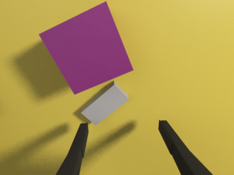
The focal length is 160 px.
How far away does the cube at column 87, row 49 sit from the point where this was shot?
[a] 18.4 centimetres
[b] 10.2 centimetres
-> [b] 10.2 centimetres
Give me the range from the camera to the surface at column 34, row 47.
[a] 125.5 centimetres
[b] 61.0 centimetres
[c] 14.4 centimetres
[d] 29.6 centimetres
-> [c] 14.4 centimetres
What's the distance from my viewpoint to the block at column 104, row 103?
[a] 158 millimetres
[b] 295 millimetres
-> [a] 158 millimetres
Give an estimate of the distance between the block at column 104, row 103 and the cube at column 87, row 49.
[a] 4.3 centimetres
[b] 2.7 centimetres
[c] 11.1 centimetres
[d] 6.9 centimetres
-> [d] 6.9 centimetres
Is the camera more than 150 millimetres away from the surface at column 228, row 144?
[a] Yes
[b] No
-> [a] Yes
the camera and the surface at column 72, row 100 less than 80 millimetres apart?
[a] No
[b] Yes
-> [a] No
